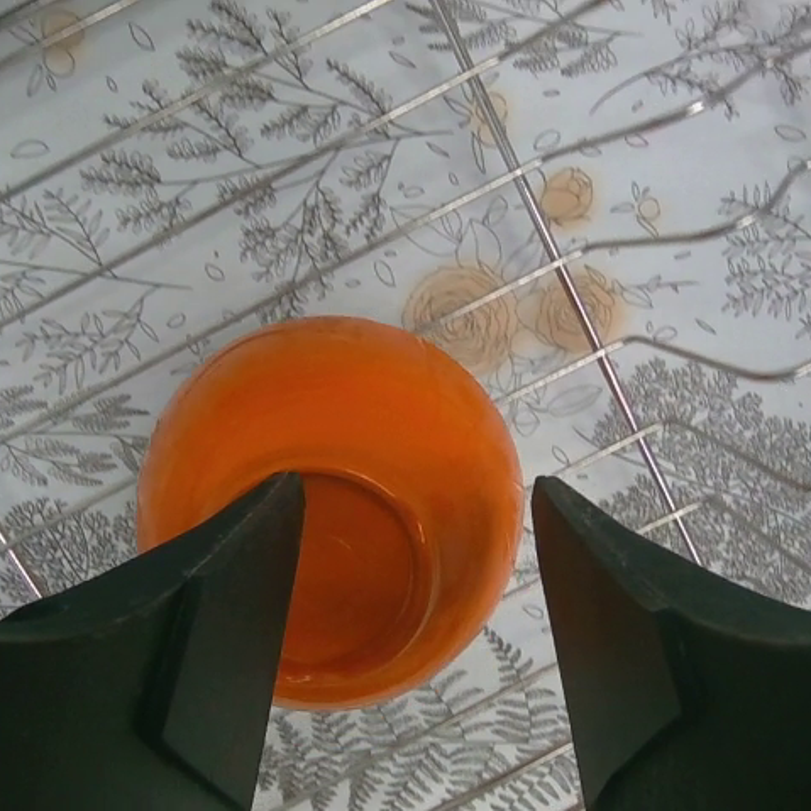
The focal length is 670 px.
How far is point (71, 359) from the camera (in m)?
0.22
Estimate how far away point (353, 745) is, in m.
0.25
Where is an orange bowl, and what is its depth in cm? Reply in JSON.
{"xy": [398, 446], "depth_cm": 14.8}
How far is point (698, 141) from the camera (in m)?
0.23
